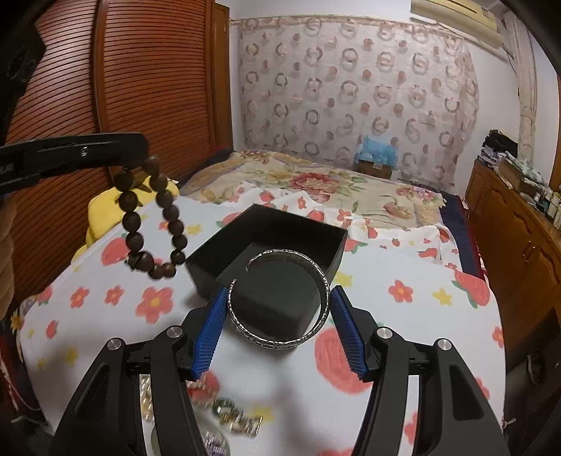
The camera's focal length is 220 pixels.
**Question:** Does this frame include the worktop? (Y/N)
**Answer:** Y

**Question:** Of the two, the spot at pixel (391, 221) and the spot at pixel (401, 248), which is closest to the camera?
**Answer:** the spot at pixel (401, 248)

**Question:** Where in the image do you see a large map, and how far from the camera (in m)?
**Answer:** I can't tell, because I don't see any large map.

